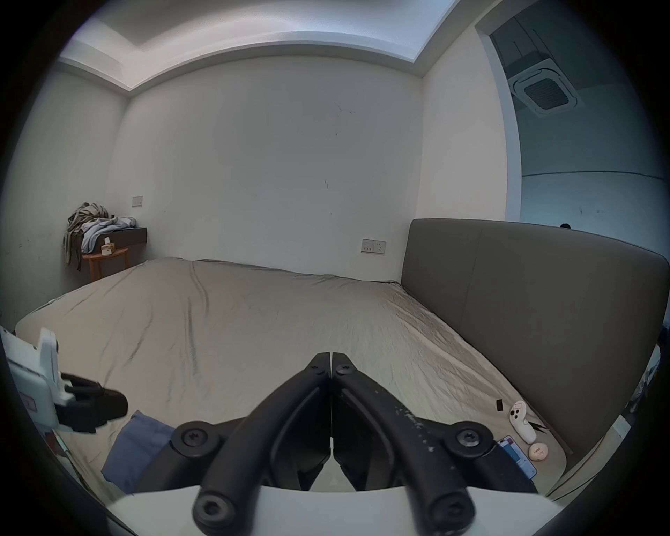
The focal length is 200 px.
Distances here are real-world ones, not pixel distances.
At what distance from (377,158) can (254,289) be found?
3.923ft

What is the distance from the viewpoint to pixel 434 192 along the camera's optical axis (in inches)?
43.88

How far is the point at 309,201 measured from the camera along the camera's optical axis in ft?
4.313

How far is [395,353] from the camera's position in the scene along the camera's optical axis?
604 mm

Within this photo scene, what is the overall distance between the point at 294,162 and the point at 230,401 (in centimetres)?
138.0

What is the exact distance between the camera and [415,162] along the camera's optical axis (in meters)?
1.282

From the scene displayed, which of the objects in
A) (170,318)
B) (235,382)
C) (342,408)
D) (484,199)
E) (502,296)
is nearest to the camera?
(342,408)

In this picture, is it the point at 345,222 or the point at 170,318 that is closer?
the point at 170,318

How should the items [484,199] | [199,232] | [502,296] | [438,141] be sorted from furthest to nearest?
[199,232]
[438,141]
[484,199]
[502,296]

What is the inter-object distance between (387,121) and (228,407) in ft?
5.843

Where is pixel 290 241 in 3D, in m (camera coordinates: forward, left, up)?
(1.370, 0.318, 0.192)

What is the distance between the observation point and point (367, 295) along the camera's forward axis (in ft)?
3.771

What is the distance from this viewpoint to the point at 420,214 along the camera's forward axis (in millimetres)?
1299

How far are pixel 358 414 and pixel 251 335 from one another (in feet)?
2.061

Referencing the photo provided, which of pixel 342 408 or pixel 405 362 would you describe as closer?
pixel 342 408

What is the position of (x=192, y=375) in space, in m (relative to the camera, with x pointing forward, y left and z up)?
(0.360, 0.355, -0.266)

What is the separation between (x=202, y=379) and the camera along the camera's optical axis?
0.360 meters

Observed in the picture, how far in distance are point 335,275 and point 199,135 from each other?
1.611m

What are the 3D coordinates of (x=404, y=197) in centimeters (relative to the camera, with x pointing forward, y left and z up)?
(134.1, -51.0, 52.2)

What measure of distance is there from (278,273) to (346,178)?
0.812m

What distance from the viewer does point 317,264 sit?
4.654ft

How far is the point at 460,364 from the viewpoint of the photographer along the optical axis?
535 millimetres

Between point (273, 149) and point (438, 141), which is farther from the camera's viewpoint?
point (273, 149)
